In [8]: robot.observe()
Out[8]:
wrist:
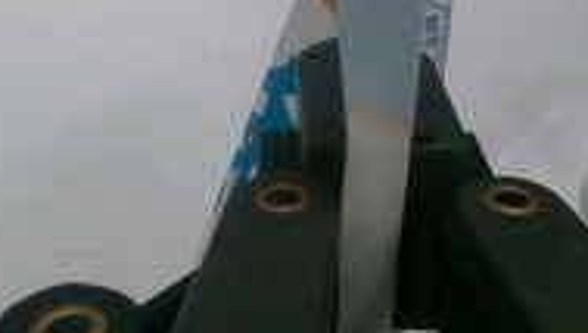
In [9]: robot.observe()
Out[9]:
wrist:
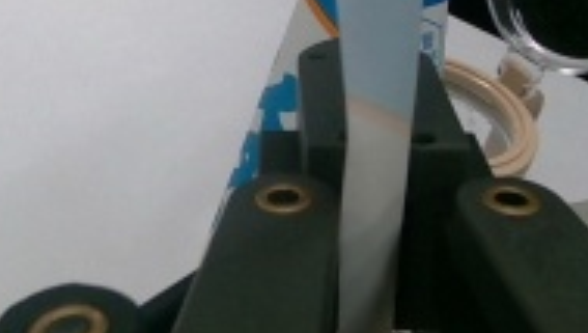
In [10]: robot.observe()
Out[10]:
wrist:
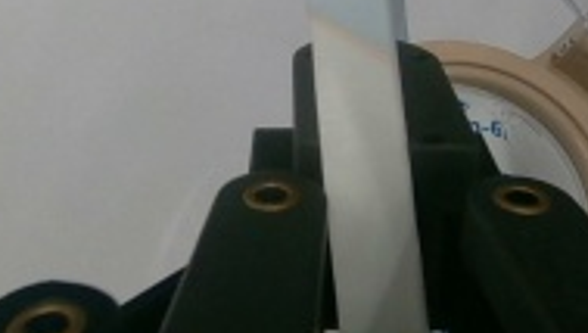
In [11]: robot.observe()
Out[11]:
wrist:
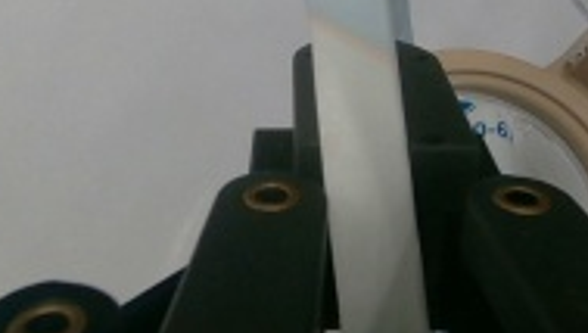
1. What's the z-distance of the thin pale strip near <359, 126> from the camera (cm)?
About 8.8 centimetres
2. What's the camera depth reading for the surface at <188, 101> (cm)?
About 25.1 centimetres
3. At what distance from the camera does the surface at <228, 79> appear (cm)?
About 25.4 centimetres
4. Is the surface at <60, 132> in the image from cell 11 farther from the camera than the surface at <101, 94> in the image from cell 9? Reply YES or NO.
NO
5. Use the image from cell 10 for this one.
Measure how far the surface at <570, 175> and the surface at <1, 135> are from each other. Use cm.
About 19.2 centimetres
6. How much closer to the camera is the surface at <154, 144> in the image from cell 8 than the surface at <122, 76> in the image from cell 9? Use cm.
9.7 centimetres
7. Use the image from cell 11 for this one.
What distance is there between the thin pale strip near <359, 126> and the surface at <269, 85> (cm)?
About 16.9 centimetres
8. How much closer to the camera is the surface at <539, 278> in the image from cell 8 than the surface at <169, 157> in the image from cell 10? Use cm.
18.0 centimetres
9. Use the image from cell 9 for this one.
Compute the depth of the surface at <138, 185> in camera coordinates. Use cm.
About 33.9 centimetres
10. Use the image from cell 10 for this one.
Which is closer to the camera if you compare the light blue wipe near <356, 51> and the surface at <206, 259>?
The surface at <206, 259>
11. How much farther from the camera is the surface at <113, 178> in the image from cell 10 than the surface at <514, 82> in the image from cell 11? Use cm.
8.6 centimetres
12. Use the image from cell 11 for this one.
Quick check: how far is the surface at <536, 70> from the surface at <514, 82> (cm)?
About 0.6 centimetres
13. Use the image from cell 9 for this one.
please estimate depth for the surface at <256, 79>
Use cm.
About 42.0 centimetres
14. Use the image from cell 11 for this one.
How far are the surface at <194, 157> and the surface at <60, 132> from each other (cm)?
About 5.0 centimetres
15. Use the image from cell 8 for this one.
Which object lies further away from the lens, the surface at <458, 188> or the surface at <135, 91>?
The surface at <135, 91>
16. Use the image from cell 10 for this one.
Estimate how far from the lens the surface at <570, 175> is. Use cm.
About 15.9 centimetres
